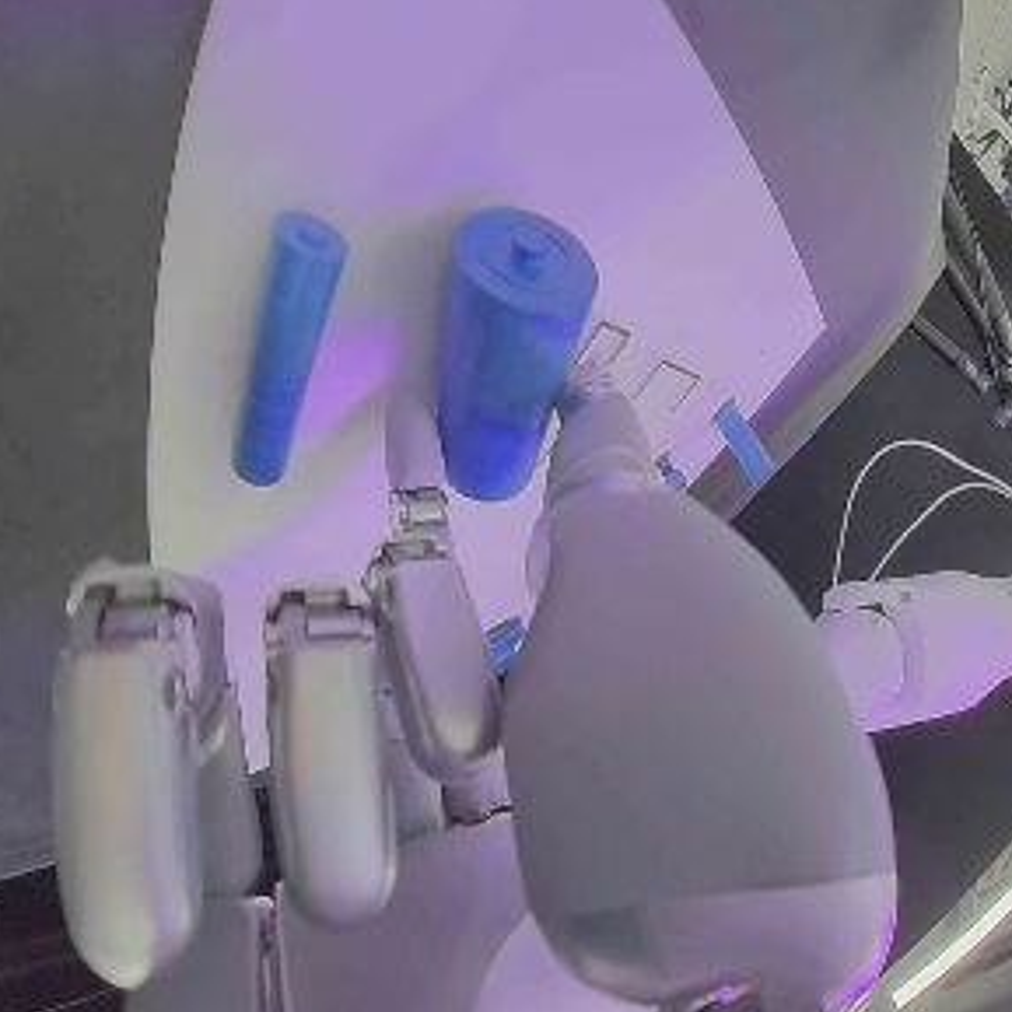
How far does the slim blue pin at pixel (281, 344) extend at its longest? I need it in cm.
Around 5 centimeters

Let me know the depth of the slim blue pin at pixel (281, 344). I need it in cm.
Around 8 centimeters

